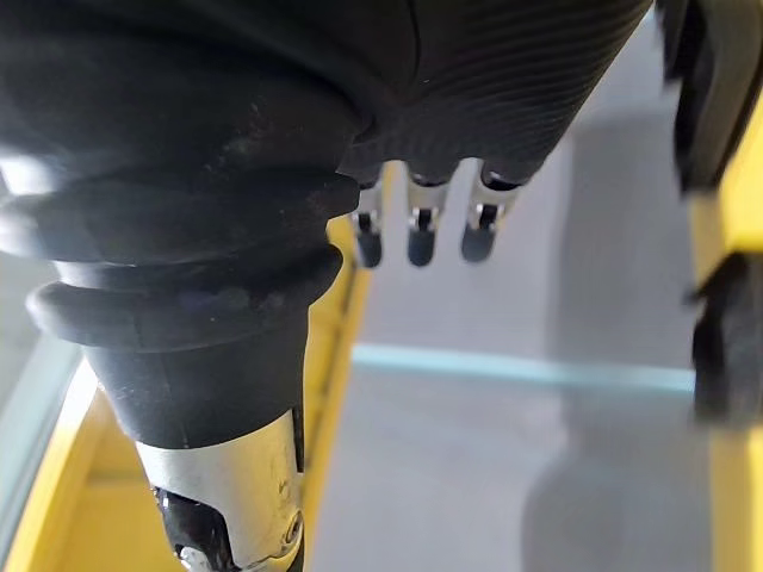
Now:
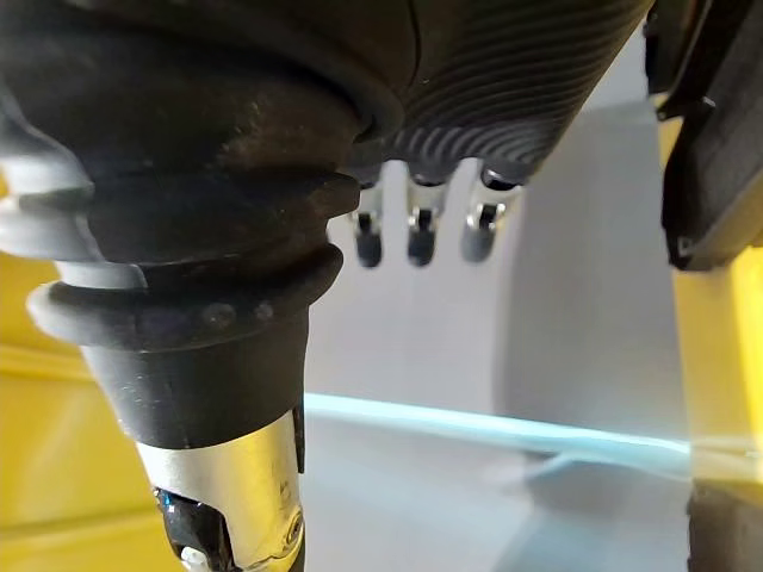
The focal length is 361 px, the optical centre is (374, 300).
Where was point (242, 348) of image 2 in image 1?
on the gripper
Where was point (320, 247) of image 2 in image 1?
on the gripper
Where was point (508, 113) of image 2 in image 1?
on the gripper
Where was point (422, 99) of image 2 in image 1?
on the gripper
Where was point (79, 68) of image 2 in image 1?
on the gripper
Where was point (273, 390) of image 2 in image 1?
on the gripper
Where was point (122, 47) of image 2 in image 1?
on the gripper
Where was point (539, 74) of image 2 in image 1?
on the gripper
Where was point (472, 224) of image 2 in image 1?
on the gripper
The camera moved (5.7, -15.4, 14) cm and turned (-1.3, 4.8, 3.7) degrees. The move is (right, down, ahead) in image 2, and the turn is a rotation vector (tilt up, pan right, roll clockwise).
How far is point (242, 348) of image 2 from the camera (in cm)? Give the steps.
Same point in image 1: it moves with the camera, so can't triangulate
Depth ≈ 6.3 cm
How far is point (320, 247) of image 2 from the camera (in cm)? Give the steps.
Same point in image 1: it moves with the camera, so can't triangulate
Depth ≈ 7.2 cm
